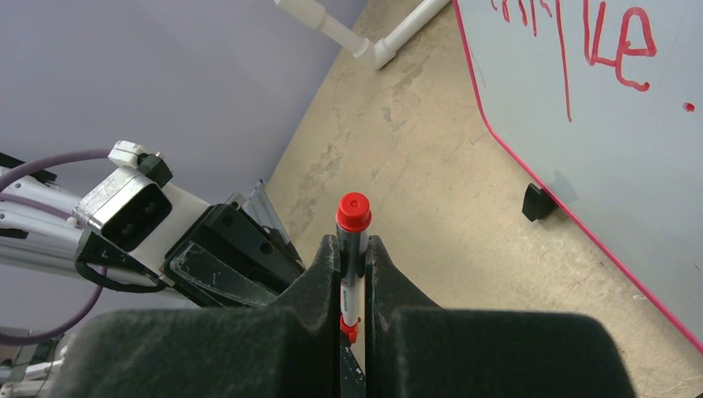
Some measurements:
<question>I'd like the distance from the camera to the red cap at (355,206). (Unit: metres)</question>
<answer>Depth: 0.112 metres.</answer>
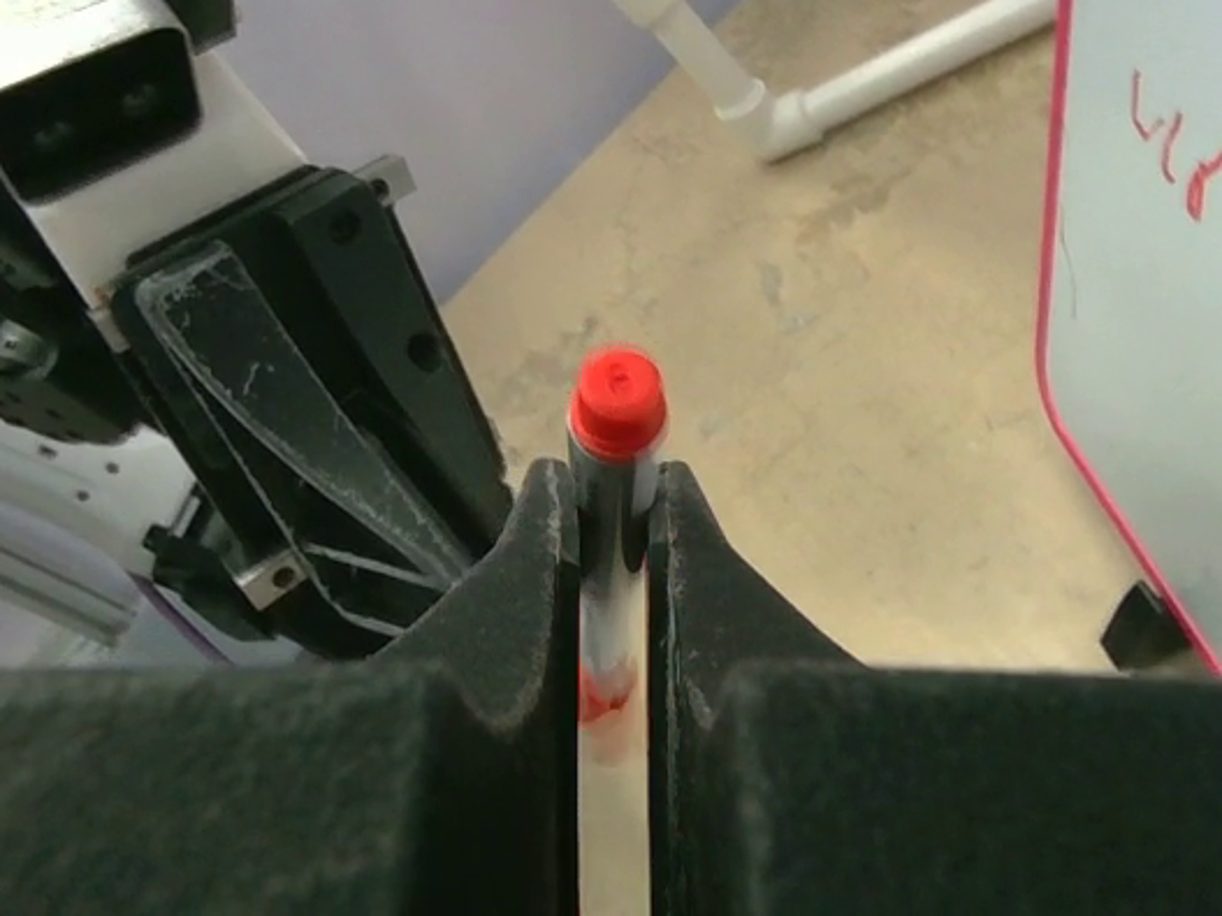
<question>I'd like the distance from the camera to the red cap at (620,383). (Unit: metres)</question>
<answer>Depth: 0.112 metres.</answer>
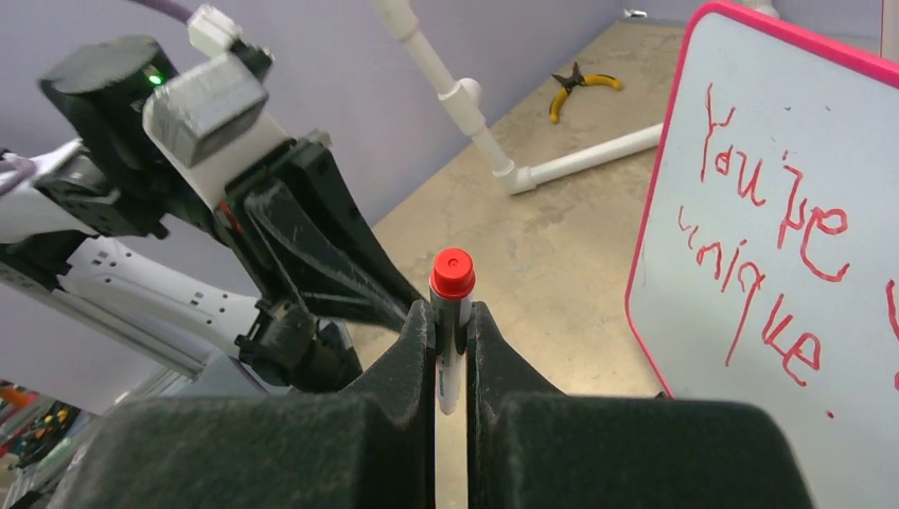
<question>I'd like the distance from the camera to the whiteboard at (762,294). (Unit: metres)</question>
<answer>Depth: 0.253 metres.</answer>
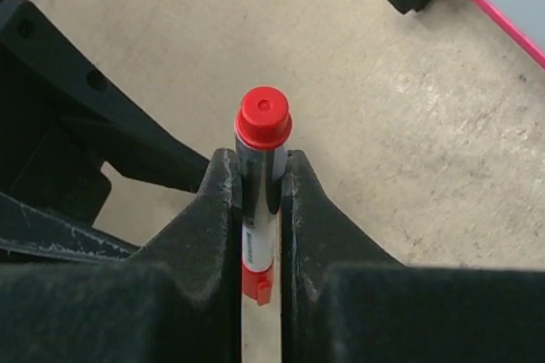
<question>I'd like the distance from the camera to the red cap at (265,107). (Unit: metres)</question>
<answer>Depth: 0.112 metres.</answer>
